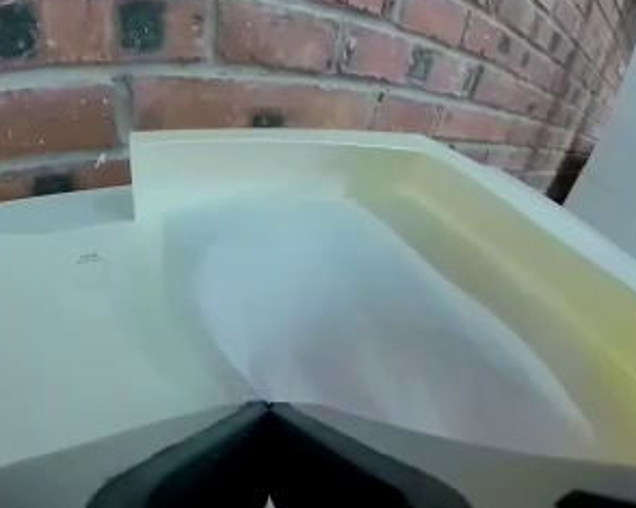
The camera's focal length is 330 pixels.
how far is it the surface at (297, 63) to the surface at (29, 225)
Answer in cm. approximately 23.6 centimetres
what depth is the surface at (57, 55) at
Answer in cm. approximately 14.4 centimetres
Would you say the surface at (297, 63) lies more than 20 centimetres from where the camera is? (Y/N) Y
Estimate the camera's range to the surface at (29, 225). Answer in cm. approximately 15.1 centimetres
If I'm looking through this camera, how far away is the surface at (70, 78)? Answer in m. approximately 0.158 metres
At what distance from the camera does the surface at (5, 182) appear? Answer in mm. approximately 165 millimetres
